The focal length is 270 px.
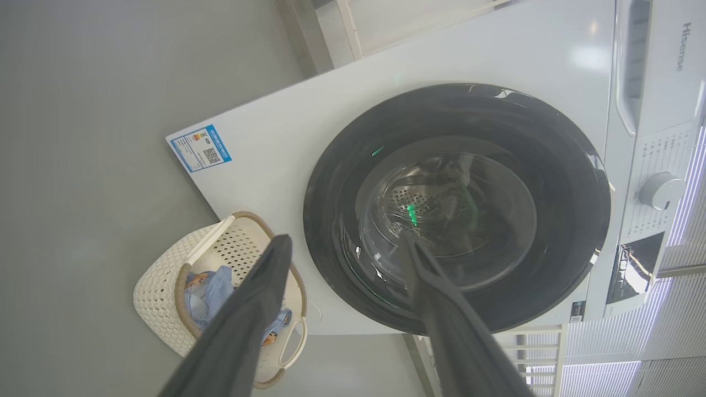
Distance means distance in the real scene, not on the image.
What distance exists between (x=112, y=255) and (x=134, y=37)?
15.38 inches

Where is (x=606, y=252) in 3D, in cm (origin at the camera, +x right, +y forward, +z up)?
(42.0, 43.6, -10.0)

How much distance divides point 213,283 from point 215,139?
23.5 cm

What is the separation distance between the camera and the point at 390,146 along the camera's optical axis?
1.280 feet

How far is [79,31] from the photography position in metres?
0.394

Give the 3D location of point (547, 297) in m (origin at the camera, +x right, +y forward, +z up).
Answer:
(0.329, 0.450, -0.178)

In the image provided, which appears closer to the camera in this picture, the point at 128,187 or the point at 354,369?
the point at 128,187

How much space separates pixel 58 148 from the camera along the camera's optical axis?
1.142 feet

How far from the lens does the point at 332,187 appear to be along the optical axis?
0.428m

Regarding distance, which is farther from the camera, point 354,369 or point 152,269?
point 354,369

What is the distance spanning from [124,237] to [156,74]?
0.316 meters

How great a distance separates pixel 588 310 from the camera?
50.7cm

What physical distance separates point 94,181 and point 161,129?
0.513ft

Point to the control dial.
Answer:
(660, 191)

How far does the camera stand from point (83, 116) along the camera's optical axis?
0.383 meters

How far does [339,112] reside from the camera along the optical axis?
393 millimetres

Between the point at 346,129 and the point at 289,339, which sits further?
the point at 289,339

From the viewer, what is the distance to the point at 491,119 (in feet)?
1.127
